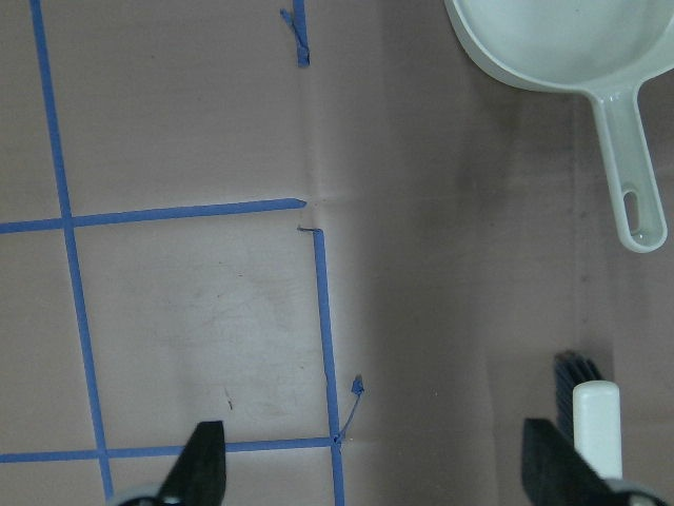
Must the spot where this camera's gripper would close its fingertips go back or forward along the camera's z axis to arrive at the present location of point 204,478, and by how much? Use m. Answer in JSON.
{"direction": "back", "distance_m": 0.035}

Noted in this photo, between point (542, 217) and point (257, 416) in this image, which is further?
point (257, 416)

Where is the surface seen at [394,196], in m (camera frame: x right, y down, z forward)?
(0.051, -0.054, 0.455)

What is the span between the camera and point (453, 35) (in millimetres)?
437

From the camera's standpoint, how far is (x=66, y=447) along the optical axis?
499mm

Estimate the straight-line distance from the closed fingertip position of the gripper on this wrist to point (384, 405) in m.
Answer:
0.334

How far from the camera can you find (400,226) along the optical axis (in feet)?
1.502

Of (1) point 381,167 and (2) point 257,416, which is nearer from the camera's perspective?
(1) point 381,167

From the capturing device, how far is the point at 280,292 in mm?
470

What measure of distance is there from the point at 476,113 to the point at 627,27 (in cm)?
14.8

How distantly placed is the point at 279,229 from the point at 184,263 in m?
0.098

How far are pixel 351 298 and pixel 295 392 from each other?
0.359 ft

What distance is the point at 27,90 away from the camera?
456mm

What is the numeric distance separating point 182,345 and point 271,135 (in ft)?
0.725

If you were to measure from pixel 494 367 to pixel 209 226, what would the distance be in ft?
1.002

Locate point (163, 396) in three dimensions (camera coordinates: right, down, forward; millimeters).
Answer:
(-176, 142, 488)

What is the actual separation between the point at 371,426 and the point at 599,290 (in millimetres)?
254

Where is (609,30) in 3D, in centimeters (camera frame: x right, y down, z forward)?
(23.8, -19.8, 42.9)

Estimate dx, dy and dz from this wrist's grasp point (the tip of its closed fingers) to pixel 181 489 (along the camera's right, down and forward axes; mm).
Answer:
(-48, -4, -50)

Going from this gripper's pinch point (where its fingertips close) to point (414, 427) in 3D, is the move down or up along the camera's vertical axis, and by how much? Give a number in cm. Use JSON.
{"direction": "down", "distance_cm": 11.2}

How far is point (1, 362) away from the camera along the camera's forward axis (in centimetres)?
49.0

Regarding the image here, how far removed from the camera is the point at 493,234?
45.6cm

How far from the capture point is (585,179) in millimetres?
447

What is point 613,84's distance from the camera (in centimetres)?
37.9
